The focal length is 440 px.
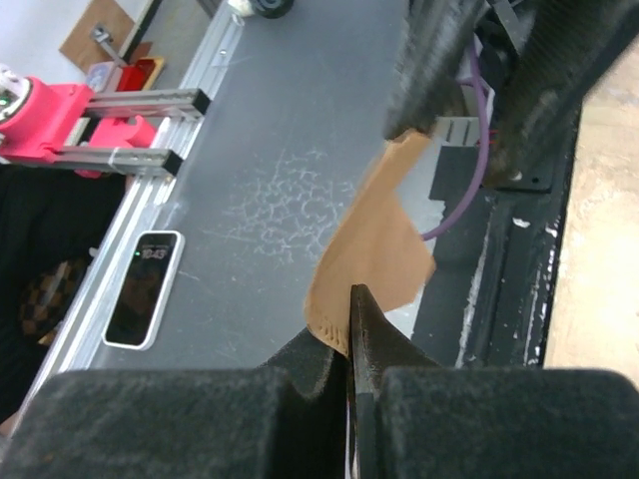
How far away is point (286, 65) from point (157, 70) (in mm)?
1972

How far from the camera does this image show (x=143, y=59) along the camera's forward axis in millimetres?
2410

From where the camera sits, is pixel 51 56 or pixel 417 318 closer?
pixel 417 318

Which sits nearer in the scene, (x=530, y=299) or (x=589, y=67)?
(x=589, y=67)

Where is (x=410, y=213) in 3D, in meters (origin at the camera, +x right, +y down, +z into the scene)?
(0.097, -0.028, 0.451)

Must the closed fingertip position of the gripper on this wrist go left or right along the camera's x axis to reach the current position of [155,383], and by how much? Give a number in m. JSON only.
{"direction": "left", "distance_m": 0.023}

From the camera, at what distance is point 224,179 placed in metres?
0.594

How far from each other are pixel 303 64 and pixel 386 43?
125 mm

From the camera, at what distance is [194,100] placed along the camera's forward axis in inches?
25.99

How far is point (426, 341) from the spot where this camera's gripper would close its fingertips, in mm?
264

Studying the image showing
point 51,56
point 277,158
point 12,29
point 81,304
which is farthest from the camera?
point 51,56

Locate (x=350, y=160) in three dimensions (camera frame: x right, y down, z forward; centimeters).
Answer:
(3.8, -9.3, 51.2)

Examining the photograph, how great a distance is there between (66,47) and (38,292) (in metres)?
1.885

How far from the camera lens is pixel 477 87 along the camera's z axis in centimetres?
35.9

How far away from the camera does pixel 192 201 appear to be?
0.604m

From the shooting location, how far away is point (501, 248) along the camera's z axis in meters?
0.393

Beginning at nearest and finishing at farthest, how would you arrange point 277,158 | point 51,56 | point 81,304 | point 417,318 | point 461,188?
point 417,318 < point 461,188 < point 277,158 < point 81,304 < point 51,56

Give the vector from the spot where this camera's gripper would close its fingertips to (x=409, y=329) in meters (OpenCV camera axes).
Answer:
(0.074, 0.067, 0.249)

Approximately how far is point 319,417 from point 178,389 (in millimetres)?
19

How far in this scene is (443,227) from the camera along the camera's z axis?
0.371 m

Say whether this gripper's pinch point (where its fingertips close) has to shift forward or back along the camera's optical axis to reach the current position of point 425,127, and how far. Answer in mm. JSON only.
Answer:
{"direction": "back", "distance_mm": 56}

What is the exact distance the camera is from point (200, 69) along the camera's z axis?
0.726 m

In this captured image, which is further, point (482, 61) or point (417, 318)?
point (417, 318)

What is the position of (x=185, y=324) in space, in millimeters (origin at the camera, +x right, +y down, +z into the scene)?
(-156, 100, 520)

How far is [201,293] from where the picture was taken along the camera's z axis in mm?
528

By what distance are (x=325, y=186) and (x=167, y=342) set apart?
0.858ft

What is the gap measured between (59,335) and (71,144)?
0.337m
